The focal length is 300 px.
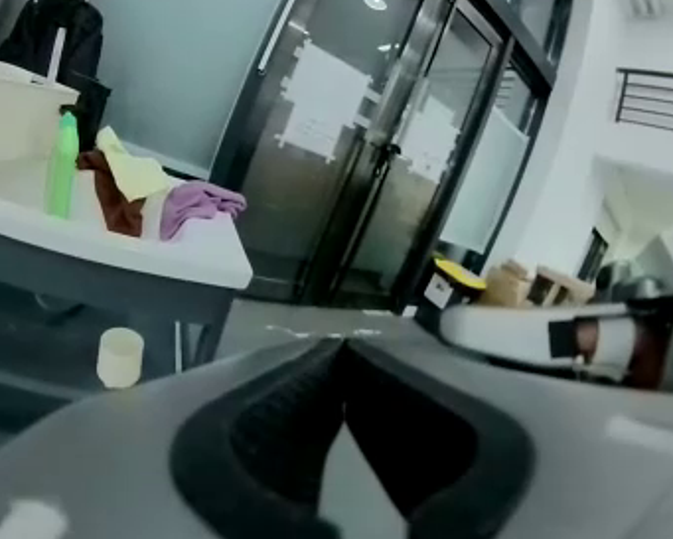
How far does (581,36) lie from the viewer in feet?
6.315

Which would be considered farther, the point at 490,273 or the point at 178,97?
the point at 490,273

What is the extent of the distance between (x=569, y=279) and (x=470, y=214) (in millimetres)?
1215

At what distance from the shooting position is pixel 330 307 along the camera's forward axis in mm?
2163

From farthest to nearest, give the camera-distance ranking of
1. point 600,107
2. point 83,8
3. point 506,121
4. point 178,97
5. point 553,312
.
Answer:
point 600,107, point 506,121, point 178,97, point 83,8, point 553,312

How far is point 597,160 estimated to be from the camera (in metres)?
2.890

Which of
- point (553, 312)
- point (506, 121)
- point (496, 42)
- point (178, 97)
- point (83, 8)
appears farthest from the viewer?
point (506, 121)

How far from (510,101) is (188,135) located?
272.0 cm

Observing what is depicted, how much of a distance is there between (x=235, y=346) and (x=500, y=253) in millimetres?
2529

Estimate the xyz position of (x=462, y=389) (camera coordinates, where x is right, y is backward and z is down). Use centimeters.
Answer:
(3.0, -7.0, 3.0)

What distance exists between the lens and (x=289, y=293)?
76.82 inches

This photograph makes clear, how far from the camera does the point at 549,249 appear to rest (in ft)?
9.875

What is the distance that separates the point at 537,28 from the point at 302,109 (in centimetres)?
271.1

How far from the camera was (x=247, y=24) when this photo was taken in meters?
1.089

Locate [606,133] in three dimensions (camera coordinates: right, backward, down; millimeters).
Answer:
(3568, -2790, -1541)

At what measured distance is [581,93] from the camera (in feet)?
7.005

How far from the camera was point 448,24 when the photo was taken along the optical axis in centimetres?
143.1

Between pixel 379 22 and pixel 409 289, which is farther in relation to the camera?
pixel 409 289

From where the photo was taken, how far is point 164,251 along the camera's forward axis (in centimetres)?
38.2

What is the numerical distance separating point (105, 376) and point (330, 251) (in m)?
1.545

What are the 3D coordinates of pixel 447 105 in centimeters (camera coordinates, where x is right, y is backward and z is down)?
(81.4, -183.9, -114.7)

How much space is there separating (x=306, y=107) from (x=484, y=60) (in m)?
1.587

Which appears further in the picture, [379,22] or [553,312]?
[379,22]
